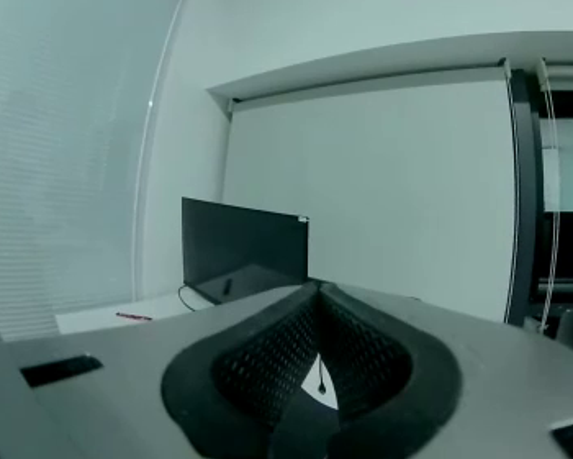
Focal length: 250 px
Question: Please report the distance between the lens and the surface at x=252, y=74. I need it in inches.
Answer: ~38.4 in

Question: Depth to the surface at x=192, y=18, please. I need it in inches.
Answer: ~39.3 in

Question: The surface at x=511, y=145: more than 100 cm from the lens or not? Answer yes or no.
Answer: No

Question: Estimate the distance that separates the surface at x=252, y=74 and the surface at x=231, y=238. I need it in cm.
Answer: ~74.5 cm

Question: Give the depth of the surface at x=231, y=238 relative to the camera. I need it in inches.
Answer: ~32.0 in

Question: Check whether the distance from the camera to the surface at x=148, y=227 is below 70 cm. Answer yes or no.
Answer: No

